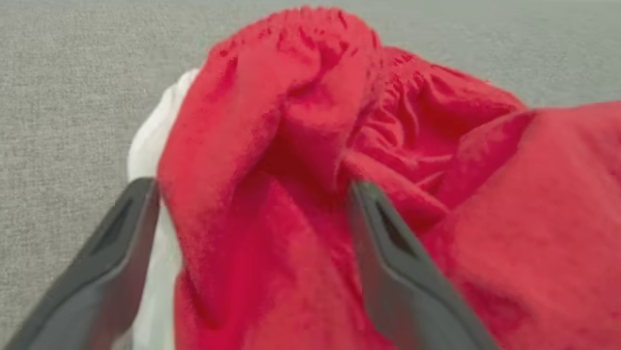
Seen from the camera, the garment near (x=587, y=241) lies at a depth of four inches.
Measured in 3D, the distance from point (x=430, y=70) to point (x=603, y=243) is four inches.
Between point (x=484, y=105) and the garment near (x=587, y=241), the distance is three inches.
